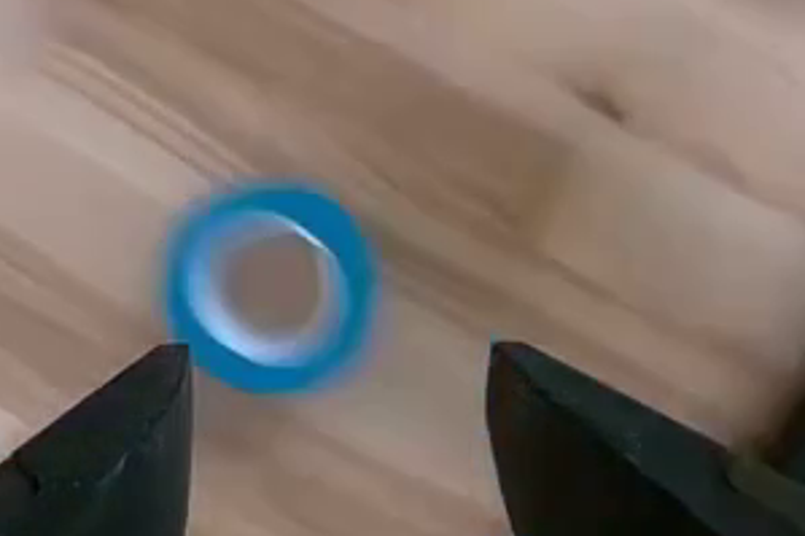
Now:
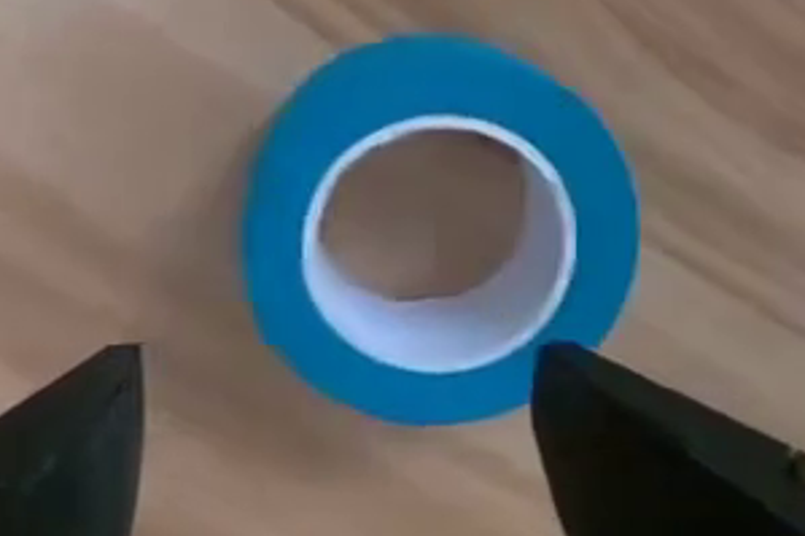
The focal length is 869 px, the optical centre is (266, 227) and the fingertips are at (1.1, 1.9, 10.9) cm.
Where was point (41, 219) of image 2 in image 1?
[70, 294]
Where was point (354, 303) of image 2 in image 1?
[238, 332]
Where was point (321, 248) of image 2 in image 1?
[224, 306]
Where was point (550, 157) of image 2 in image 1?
[331, 248]
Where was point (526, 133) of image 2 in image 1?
[320, 236]
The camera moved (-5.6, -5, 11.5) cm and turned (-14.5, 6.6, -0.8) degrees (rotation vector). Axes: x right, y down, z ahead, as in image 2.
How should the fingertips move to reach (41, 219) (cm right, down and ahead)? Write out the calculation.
In image 1: (70, 294)
Lens distortion: small
Without the rotation = (70, 294) rotated by (14.5, -6.6, 0.8) degrees = (-42, 67)
Shift in y = 67 − 219 = -152 px
Pixels from centre = 67 − 227 = -160 px
Depth = (focal length × move down − pixels from centre × move ahead) ÷ shift = (869 × (-5) − (-160) × 11.5) ÷ (-152) = (-4345 − (-1840)) ÷ (-152) = -2505 ÷ (-152) = 16.5 cm
Right of the camera = (x − centre x) × depth ÷ focal length = (41 − 266) × 16.5 ÷ 869 = -4.3 cm
Down from the camera = (y − centre y) × depth ÷ focal length = (219 − 227) × 16.5 ÷ 869 = -0.2 cm
From the fingertips = (right, down, depth) − fingertips = (-4.3, -0.2, 16.5) − (1.1, 1.9, 10.9) = (-5.4, -2.1, 5.6) cm
Between the fingers? no
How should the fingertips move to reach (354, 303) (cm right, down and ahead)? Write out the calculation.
In image 1: (238, 332)
Lens distortion: small
Without the rotation = (238, 332) rotated by (14.5, -6.6, 0.8) degrees = (136, 109)
Shift in x = 136 − 354 = -218 px
Pixels from centre = 136 − 266 = -130 px
Depth = (focal length × move right − pixels from centre × move ahead) ÷ shift = (869 × (-5.6) − (-130) × 11.5) ÷ (-218) = (-4866.4 − (-1495)) ÷ (-218) = -3371.4 ÷ (-218) = 15.5 cm
Right of the camera = (x − centre x) × depth ÷ focal length = (354 − 266) × 15.5 ÷ 869 = 1.6 cm
Down from the camera = (y − centre y) × depth ÷ focal length = (303 − 227) × 15.5 ÷ 869 = 1.4 cm
From the fingertips = (right, down, depth) − fingertips = (1.6, 1.4, 15.5) − (1.1, 1.9, 10.9) = (0.5, -0.5, 4.6) cm
Between the fingers? no
